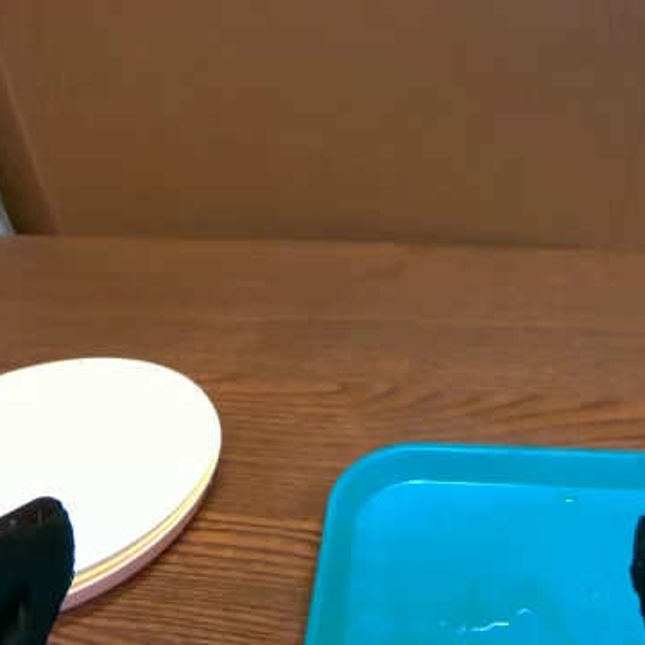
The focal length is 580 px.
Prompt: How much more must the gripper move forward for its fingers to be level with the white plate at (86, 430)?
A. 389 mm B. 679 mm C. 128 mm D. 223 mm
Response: D

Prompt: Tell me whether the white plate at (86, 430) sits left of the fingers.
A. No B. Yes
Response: B

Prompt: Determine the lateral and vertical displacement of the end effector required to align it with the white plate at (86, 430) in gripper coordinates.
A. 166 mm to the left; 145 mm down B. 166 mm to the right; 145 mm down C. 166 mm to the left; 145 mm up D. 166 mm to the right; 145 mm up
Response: A

